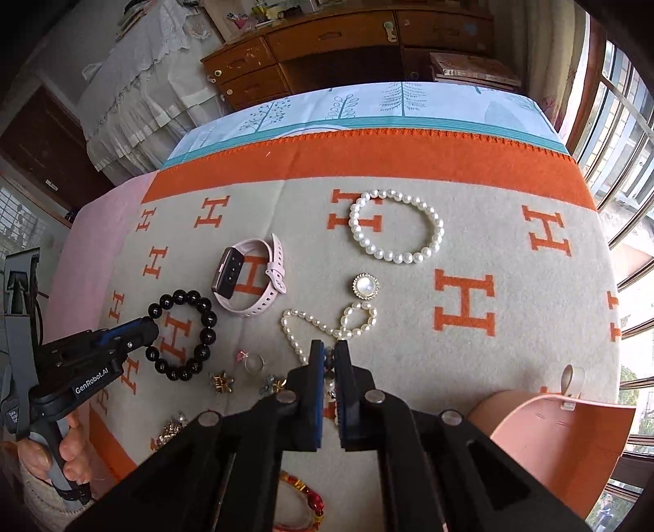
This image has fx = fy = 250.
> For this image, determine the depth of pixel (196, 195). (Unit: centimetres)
29.1 cm.
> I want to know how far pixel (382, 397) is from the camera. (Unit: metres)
0.078 m.
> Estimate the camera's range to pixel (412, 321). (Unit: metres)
0.163 m.
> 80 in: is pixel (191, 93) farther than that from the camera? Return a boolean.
False
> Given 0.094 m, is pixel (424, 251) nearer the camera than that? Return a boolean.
False
